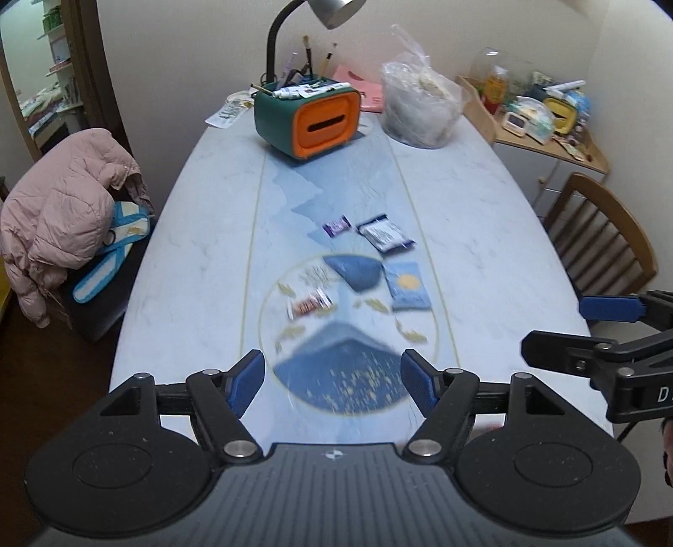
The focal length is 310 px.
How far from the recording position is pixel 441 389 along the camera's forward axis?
0.317 feet

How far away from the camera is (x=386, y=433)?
34.6 centimetres

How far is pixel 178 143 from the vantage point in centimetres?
106.3

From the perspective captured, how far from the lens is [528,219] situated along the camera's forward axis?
598 mm

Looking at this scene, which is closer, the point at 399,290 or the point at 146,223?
the point at 399,290

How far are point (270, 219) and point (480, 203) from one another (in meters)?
0.432

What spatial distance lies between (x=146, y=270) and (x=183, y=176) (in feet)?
0.809

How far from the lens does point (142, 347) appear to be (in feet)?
1.246

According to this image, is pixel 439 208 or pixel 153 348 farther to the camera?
pixel 439 208

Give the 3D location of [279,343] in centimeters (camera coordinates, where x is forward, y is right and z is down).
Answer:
(40.6, -7.0, 8.2)

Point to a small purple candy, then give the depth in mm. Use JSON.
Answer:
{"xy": [336, 226], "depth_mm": 528}

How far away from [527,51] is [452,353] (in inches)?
44.96

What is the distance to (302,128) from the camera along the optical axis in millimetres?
558

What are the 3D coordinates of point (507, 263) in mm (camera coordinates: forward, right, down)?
(516, 321, -33)

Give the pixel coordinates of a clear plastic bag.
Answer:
[418, 110]

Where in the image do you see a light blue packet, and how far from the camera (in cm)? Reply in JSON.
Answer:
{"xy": [406, 286], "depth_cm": 46.0}

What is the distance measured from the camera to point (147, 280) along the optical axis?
442 mm

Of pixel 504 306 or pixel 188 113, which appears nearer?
pixel 504 306

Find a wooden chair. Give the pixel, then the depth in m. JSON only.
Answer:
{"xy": [601, 235], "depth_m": 0.795}

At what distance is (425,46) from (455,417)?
113.6cm

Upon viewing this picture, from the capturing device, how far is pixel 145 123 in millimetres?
956

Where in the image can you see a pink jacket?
[63, 210]
